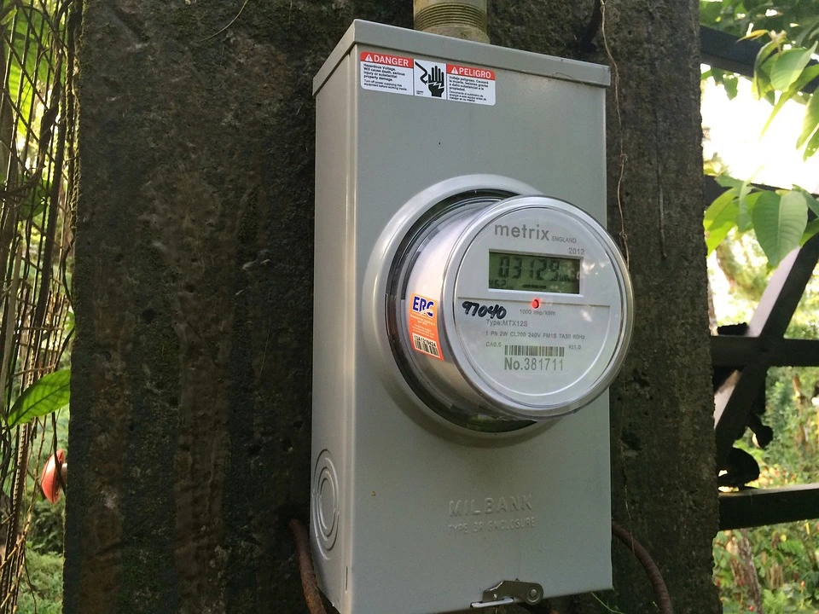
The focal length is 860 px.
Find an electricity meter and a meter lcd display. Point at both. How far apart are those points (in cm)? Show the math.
Electricity meter: at (508, 310), depth: about 58.6 cm
Meter lcd display: at (533, 273), depth: about 60.2 cm
Gap in the image plane: about 3.3 cm
Depth gap = 60.2 - 58.6 = 1.6 cm
Distance = sqrt(gap in the image plane^2 + depth gap^2) = sqrt(3.3^2 + 1.6^2) = 3.7 cm
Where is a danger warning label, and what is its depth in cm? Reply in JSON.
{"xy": [427, 78], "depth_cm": 64.0}
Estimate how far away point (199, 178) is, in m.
0.699
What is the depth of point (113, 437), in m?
0.663
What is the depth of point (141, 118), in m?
0.687
